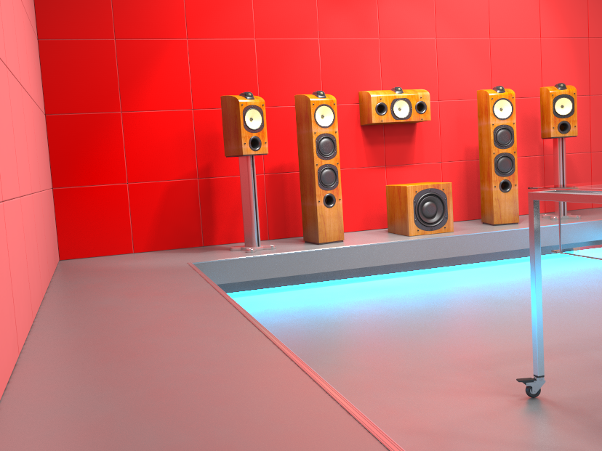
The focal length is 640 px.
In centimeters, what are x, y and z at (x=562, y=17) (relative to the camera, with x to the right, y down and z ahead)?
(224, -179, 555)

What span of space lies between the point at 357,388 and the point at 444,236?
92.1 inches

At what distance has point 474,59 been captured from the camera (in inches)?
209

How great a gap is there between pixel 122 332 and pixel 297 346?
86cm

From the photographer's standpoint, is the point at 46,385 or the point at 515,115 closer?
the point at 46,385

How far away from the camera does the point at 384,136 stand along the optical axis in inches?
202

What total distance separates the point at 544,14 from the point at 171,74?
3.21m

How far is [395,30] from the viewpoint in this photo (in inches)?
200

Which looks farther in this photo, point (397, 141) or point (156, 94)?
point (397, 141)

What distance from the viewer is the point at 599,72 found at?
571cm

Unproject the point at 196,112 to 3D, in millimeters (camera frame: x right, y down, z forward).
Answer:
(-755, -815, 4658)

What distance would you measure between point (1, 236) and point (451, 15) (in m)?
4.29

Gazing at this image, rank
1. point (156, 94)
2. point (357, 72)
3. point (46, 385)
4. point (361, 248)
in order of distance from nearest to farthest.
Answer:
point (46, 385) → point (361, 248) → point (156, 94) → point (357, 72)

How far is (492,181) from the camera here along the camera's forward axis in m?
4.87

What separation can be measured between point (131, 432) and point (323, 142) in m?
3.18

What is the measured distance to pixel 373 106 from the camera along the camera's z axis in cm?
483

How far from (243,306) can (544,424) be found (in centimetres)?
214

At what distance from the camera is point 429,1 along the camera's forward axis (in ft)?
16.9

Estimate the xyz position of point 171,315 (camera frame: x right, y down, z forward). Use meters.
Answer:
(-0.51, 0.35, 2.53)

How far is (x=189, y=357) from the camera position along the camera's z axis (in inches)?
76.6

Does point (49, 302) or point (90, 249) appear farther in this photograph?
point (90, 249)

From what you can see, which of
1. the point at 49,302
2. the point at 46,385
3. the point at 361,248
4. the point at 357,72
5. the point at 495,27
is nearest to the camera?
the point at 46,385

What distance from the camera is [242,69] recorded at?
4739 mm
